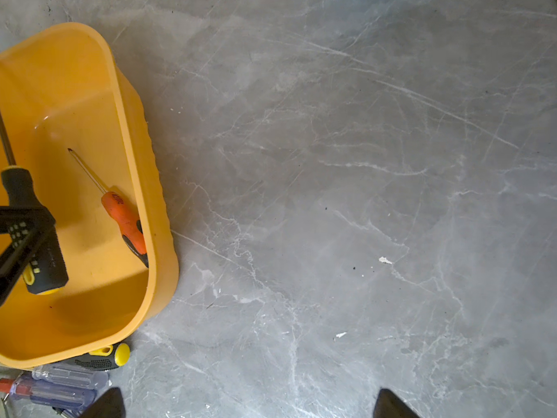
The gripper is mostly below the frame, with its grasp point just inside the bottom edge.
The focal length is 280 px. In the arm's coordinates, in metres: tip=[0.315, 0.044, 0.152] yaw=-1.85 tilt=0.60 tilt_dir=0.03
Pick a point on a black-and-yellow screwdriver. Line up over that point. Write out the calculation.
Black-and-yellow screwdriver: at (17, 186)
Where the gripper would land: (275, 325)
Error right in the picture ≈ -0.197 m
Error up in the picture ≈ 0.104 m
Picture right, in the arm's axes = (cos(yaw), sin(yaw)) = (cos(-1.85), sin(-1.85)) = (-0.276, -0.961)
Picture up, in the arm's axes = (-sin(yaw), cos(yaw)) = (0.961, -0.276)
Move = error right * picture right + error up * picture up = -0.197 * (-0.276, -0.961) + 0.104 * (0.961, -0.276) = (0.154, 0.161) m
New position = tip + move = (0.315, 0.044) + (0.154, 0.161) = (0.469, 0.205) m
Distance to move = sqrt(0.154^2 + 0.161^2) = 0.223 m
Already lined up (within 0.02 m)? 0.223 >= 0.02, so no
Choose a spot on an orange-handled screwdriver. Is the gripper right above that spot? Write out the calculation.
Orange-handled screwdriver: at (126, 219)
Where the gripper would land: (275, 325)
Error right in the picture ≈ -0.135 m
Error up in the picture ≈ 0.087 m
Picture right, in the arm's axes = (cos(yaw), sin(yaw)) = (cos(-1.85), sin(-1.85)) = (-0.276, -0.961)
Picture up, in the arm's axes = (-sin(yaw), cos(yaw)) = (0.961, -0.276)
Move = error right * picture right + error up * picture up = -0.135 * (-0.276, -0.961) + 0.087 * (0.961, -0.276) = (0.121, 0.106) m
New position = tip + move = (0.315, 0.044) + (0.121, 0.106) = (0.436, 0.150) m
Distance to move = sqrt(0.121^2 + 0.106^2) = 0.161 m
Lined up (within 0.02 m)? 0.161 >= 0.02, so no
